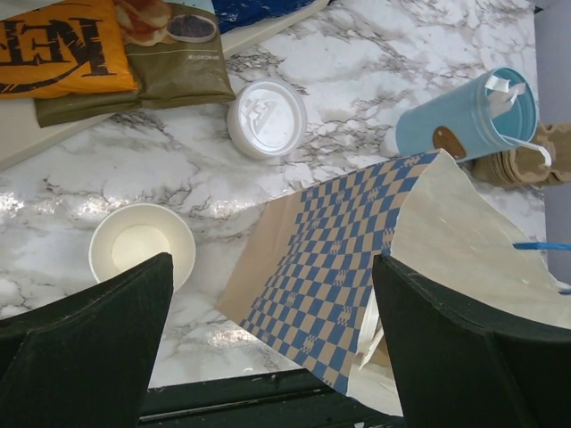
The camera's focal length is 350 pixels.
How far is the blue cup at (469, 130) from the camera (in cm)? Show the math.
Real size ≈ 9.6 cm
Edge pixels: (451, 91), (481, 155)
Apparent size = √((481 − 451)² + (155 − 91)²) = 71 px
Distance from the camera = focal length × real size ÷ apparent size = 350 × 9.6 ÷ 71 = 47.3 cm
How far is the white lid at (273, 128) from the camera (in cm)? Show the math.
Real size ≈ 9.1 cm
Edge pixels: (267, 79), (277, 155)
Apparent size = √((277 − 267)² + (155 − 79)²) = 77 px
Distance from the camera = focal length × real size ÷ apparent size = 350 × 9.1 ÷ 77 = 41.4 cm
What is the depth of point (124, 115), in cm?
39.2
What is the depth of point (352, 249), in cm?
23.3
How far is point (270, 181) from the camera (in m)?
0.461
